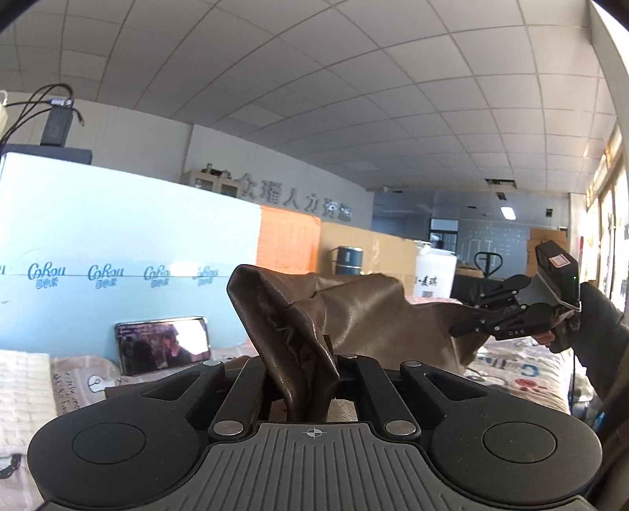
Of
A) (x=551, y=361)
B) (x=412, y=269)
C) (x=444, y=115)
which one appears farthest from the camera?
(x=444, y=115)

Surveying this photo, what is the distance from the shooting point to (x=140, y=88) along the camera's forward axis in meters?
2.340

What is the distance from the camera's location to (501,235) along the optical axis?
189.84 inches

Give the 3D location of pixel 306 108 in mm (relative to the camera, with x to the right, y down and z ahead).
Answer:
(-110, -1796, 2965)

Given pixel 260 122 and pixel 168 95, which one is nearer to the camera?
pixel 168 95

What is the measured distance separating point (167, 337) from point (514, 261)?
18.942 feet

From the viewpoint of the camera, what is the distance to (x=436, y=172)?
437.7 centimetres

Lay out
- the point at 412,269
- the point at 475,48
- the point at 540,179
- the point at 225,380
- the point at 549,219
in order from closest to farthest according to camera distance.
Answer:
the point at 225,380
the point at 412,269
the point at 475,48
the point at 540,179
the point at 549,219

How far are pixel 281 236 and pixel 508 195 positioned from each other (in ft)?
17.610

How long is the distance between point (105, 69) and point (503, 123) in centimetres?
410.3

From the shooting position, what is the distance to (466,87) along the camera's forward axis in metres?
1.965

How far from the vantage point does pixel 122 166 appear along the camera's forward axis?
2889 mm

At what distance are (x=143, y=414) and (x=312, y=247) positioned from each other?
24.09 inches

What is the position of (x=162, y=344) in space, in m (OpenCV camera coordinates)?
(-0.210, 0.105, 0.354)

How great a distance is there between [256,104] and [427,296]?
2.949 meters

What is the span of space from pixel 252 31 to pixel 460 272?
2.545m

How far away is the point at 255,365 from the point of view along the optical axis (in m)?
0.091

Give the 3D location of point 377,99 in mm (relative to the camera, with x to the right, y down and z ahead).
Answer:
(626, -1698, 2566)

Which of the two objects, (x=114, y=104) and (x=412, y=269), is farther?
(x=114, y=104)

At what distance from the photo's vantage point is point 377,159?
4.330 metres

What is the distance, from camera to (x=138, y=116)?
2897 mm

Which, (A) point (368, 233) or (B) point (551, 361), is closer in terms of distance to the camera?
(B) point (551, 361)

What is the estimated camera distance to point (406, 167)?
14.663 feet
